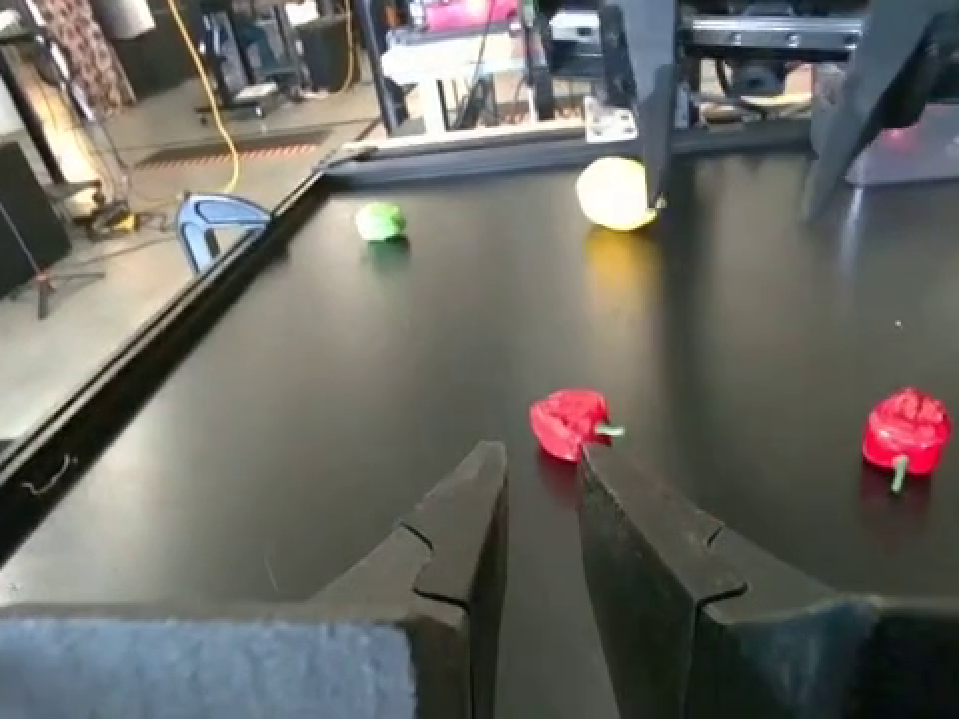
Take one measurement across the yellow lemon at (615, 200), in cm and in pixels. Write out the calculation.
Real size ≈ 5.5 cm
Edge pixels: (604, 159), (624, 230)
Size in the image = √((624 - 604)² + (230 - 159)²) = 74 px
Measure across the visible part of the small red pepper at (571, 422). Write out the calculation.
Real size ≈ 3.4 cm
Edge pixels: (540, 441), (606, 403)
Size in the image = √((606 - 540)² + (441 - 403)²) = 76 px
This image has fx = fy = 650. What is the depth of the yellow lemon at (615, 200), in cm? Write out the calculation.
Depth = focal length · real size / size in the image = 650 · 5.5 / 74 = 48.3 cm
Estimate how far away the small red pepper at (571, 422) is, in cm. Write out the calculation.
Depth = focal length · real size / size in the image = 650 · 3.4 / 76 = 29.1 cm
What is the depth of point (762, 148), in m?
0.59
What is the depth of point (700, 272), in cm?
41.9
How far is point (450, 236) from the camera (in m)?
0.53
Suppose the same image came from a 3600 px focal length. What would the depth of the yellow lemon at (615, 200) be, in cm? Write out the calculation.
Depth = focal length · real size / size in the image = 3600 · 5.5 / 74 = 267.6 cm
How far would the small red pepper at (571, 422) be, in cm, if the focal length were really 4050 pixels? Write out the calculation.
Depth = focal length · real size / size in the image = 4050 · 3.4 / 76 = 181.2 cm
